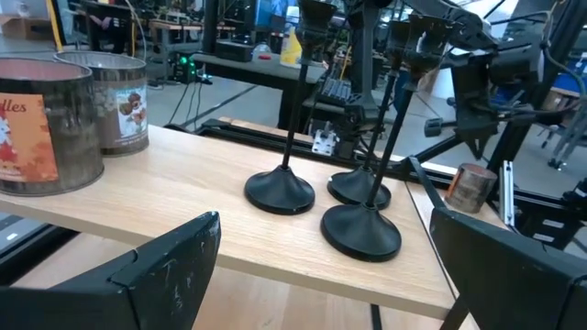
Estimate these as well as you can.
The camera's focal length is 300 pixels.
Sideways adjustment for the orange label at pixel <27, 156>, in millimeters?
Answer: 199 mm left, more or less.
